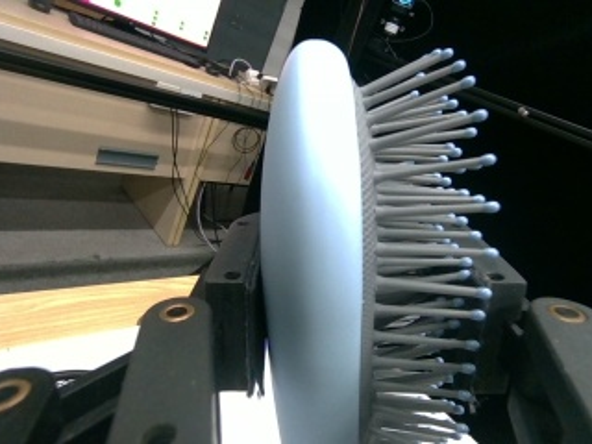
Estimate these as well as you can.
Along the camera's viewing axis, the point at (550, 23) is 100.7 cm out.
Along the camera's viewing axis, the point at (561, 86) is 98.7 cm out.
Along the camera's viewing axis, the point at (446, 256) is 8.2 cm out.
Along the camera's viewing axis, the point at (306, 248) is 6.9 cm out.
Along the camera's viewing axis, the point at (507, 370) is 7.7 cm out.
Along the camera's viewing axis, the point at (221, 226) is 195.1 cm out.
